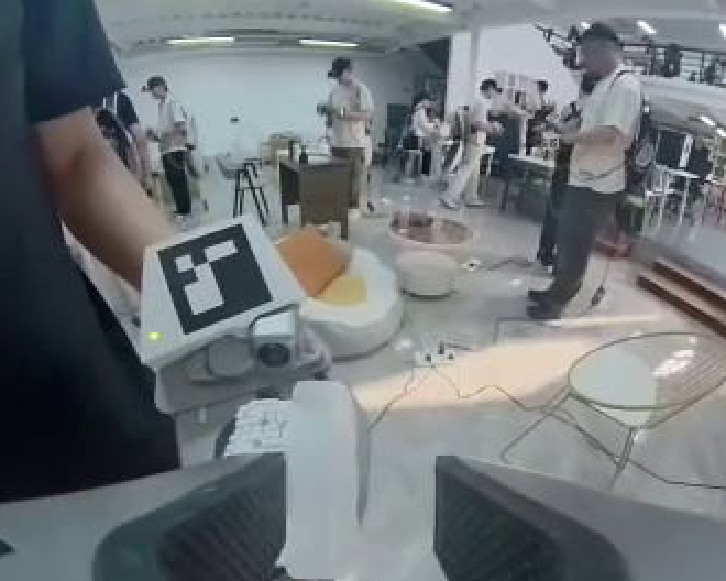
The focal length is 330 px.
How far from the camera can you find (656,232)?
11.120 ft

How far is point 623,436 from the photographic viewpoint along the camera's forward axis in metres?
1.308

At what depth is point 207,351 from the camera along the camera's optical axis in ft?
0.580

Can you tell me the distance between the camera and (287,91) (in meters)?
5.606

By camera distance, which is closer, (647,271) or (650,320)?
(650,320)

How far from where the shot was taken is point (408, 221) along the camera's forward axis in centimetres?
241.6

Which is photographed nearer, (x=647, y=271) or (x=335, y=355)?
(x=335, y=355)

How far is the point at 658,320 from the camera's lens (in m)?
2.219

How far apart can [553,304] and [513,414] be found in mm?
1138

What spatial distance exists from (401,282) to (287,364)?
221.9cm

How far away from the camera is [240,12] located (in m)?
4.291

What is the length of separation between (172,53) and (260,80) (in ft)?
5.832

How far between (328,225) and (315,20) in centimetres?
456.8

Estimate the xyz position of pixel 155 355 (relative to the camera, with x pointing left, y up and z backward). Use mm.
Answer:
(106, -33, -152)

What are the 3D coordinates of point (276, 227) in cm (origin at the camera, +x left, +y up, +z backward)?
(100.2, 72.4, -373.1)

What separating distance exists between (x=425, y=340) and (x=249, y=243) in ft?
6.095

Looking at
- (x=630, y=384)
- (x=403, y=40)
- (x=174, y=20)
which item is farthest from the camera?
(x=403, y=40)

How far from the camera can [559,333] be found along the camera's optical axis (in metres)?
2.059

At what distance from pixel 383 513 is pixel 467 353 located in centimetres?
105.8

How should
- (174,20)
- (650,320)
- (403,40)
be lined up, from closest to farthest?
(650,320), (174,20), (403,40)

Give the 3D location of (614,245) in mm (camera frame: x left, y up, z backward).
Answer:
(-2890, 522, -3273)

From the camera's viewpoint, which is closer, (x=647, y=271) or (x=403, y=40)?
(x=647, y=271)

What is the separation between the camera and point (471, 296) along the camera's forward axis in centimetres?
244.8
